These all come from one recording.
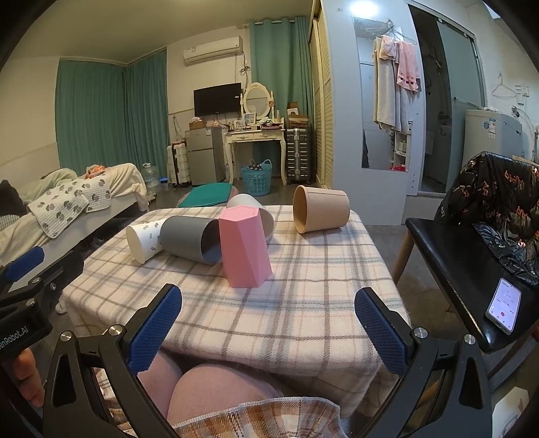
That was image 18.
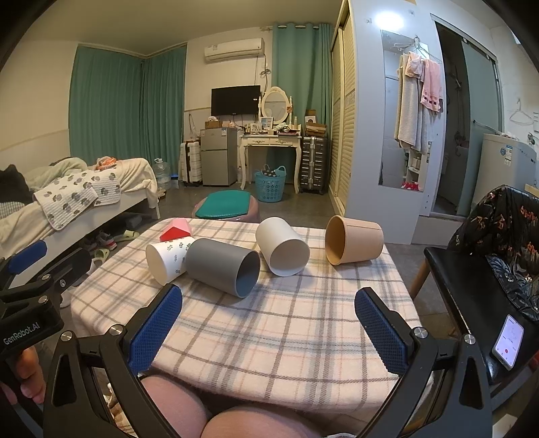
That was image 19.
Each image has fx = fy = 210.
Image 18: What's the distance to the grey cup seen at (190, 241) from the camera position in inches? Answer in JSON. {"value_in": 11.1}
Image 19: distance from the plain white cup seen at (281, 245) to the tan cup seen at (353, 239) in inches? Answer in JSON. {"value_in": 4.7}
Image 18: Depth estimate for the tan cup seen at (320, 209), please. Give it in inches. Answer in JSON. {"value_in": 13.5}
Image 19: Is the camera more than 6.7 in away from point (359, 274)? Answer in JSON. {"value": true}
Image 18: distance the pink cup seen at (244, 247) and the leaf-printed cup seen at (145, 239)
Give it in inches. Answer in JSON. {"value_in": 7.3}
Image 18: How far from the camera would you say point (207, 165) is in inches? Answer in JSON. {"value_in": 103.4}
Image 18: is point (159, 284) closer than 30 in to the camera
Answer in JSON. {"value": true}
